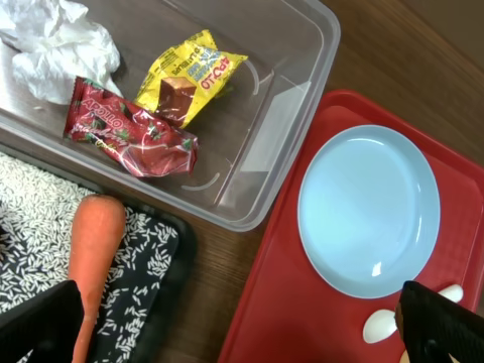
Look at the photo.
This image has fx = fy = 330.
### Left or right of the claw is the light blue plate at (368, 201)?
right

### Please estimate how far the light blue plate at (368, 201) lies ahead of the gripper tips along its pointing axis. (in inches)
9.9 in

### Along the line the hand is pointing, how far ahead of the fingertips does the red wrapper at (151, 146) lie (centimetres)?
17.7 cm

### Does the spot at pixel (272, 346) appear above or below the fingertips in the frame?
below

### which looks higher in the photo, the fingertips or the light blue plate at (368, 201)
the light blue plate at (368, 201)

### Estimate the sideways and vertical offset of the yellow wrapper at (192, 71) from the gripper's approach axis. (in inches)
1.7 in left, then 1.4 in up

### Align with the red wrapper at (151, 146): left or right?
left

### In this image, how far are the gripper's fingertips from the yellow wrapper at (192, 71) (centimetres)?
22.7 cm

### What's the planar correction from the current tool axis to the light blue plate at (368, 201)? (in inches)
5.6 in right, then 4.3 in down

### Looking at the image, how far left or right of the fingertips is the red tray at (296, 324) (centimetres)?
5.7 cm right

